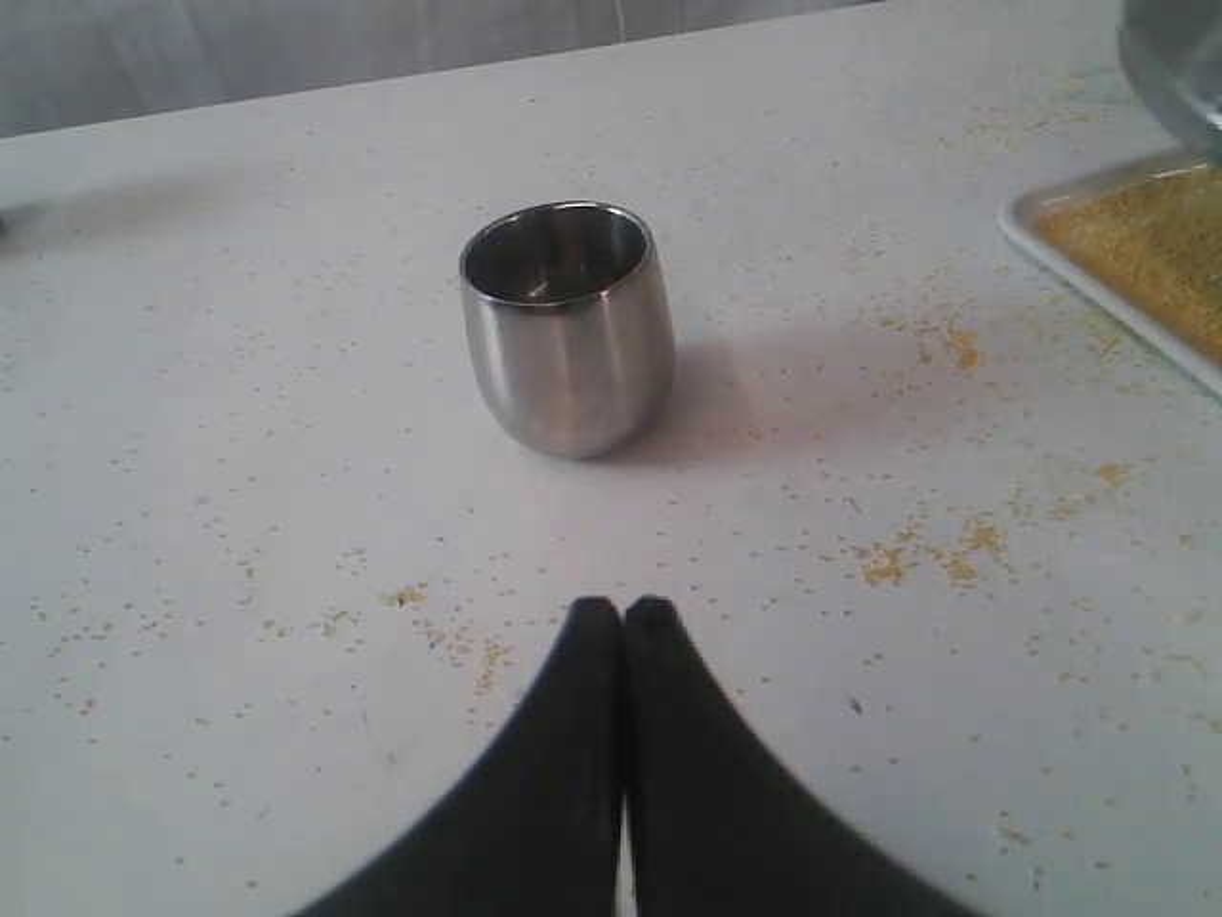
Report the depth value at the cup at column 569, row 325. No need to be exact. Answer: Looks like 30 cm.
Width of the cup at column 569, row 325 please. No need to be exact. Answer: My estimate is 7 cm.
